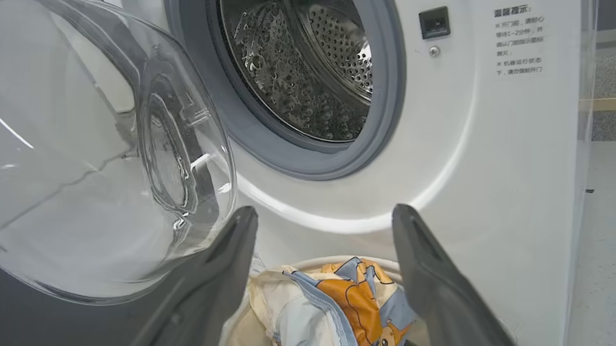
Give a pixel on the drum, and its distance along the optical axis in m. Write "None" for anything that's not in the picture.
(x=300, y=44), 0.727 m
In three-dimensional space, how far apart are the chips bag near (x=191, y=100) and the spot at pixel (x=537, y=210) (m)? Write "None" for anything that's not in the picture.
None
